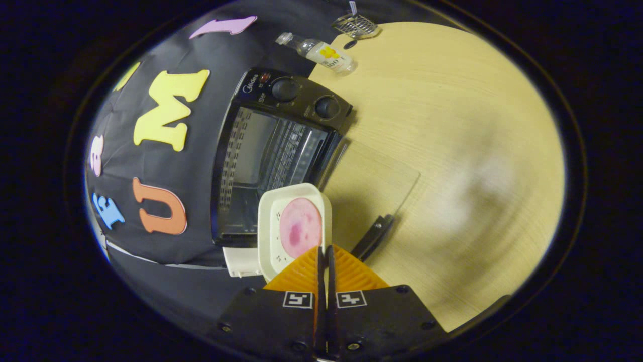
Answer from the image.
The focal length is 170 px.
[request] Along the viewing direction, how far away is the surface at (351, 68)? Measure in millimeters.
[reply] About 253 mm
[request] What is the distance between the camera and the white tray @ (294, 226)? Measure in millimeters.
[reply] About 177 mm
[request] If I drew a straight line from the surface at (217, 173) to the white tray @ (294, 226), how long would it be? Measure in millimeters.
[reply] About 137 mm
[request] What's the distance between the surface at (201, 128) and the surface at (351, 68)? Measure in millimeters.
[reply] About 521 mm
